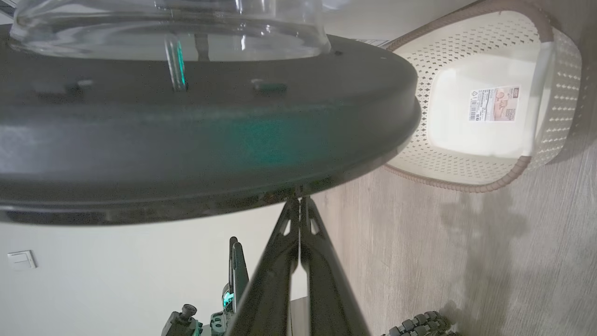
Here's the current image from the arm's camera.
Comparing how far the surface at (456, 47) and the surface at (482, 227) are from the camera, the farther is the surface at (482, 227).
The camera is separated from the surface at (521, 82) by 367 mm.
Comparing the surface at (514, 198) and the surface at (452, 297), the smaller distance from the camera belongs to the surface at (514, 198).
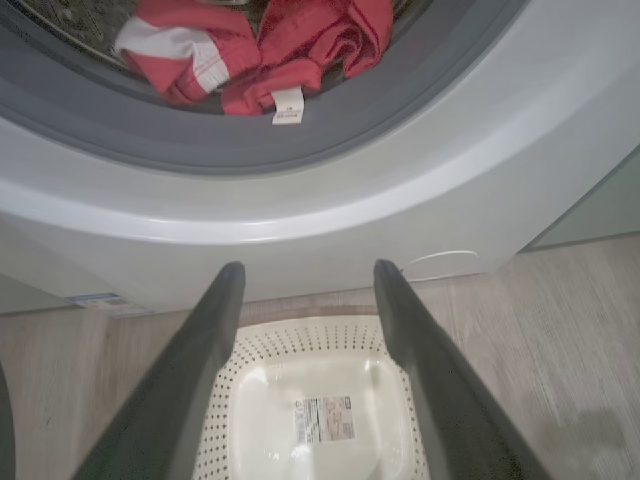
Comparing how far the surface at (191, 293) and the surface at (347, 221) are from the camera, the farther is the surface at (191, 293).
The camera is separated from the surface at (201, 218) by 325 mm.
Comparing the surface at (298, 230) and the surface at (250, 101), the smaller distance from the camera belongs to the surface at (250, 101).
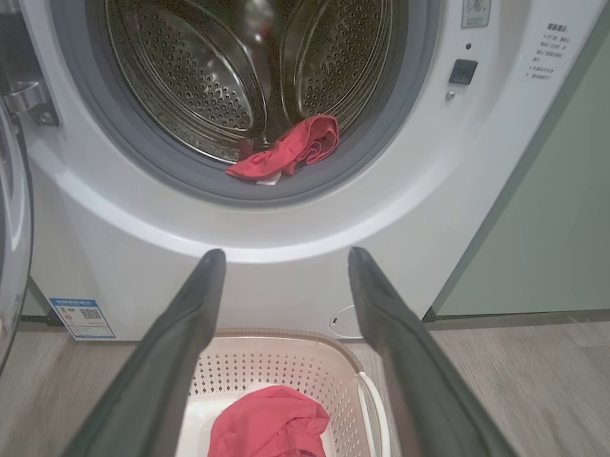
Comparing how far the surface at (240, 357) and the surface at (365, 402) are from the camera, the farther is the surface at (240, 357).
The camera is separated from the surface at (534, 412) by 560 mm.
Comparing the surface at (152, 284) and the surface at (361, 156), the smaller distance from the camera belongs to the surface at (361, 156).
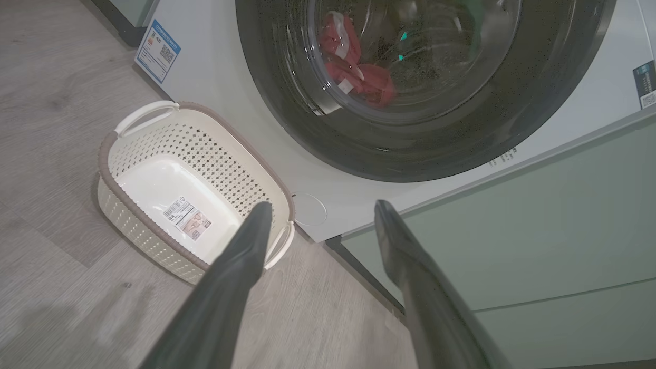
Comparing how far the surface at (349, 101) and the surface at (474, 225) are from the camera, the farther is the surface at (474, 225).
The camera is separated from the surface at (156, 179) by 527 mm.
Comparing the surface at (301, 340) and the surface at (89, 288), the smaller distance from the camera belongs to the surface at (89, 288).
